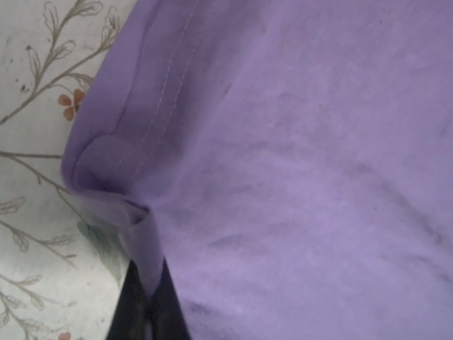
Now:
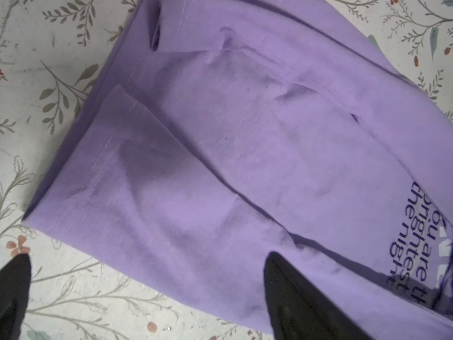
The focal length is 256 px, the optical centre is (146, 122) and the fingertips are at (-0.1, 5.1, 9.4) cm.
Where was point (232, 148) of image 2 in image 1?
[387, 39]
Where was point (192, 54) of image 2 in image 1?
out of view
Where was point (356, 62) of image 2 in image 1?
out of view
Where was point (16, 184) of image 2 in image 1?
[77, 13]
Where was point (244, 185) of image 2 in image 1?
[394, 100]
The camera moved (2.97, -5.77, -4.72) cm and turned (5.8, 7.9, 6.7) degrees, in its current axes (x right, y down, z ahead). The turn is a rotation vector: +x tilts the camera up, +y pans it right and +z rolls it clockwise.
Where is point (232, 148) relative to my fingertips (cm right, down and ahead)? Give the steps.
In image 1: (387, 39)
Lens distortion: small
With the camera's turn undone = (387, 39) rotated by (-5.8, -7.9, -6.7) degrees = (314, 52)
Shift in y = 52 - 148 = -96 px
Pixels from centre = 52 - 122 = -70 px
Depth = (focal length * move down - pixels from centre * move ahead) / shift = (256 * (-5.77) - (-70) * (-4.72)) / (-96) = (-1477.12 - 330.4) / (-96) = -1807.52 / (-96) = 18.8 cm
Right of the camera = (x - centre x) * depth / focal length = (232 - 146) * 18.8 / 256 = 6.3 cm
Down from the camera = (y - centre y) * depth / focal length = (148 - 122) * 18.8 / 256 = 1.9 cm
From the fingertips = (right, down, depth) - fingertips = (6.3, 1.9, 18.8) - (-0.1, 5.1, 9.4) = (6.4, -3.2, 9.4) cm
Between the fingers? no
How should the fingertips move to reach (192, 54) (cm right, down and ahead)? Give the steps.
In image 1: out of view, so can't triangulate
Depth: about 17.6 cm
Right of the camera: about 3.2 cm
Down from the camera: about -4.4 cm
From the fingertips = (right, down, depth) - fingertips = (3.2, -4.4, 17.6) - (-0.1, 5.1, 9.4) = (3.3, -9.5, 8.2) cm
Between the fingers? no
